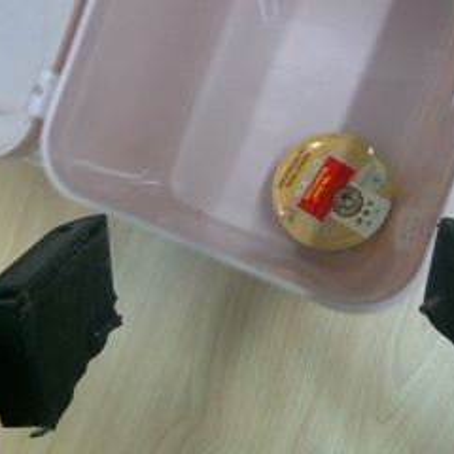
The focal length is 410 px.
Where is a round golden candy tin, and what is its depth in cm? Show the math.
Position in the image: (331, 186)
Opposite edges: (299, 144), (363, 240)
Span in the image = sqrt((363 - 299)**2 + (240 - 144)**2) = 115 px
Real span ~ 7.2 cm
Depth = focal length * real span / span in the image = 410 * 7.2 / 115 = 25.7 cm
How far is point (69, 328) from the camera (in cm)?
7.8
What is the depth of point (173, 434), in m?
0.292
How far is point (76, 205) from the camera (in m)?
0.307
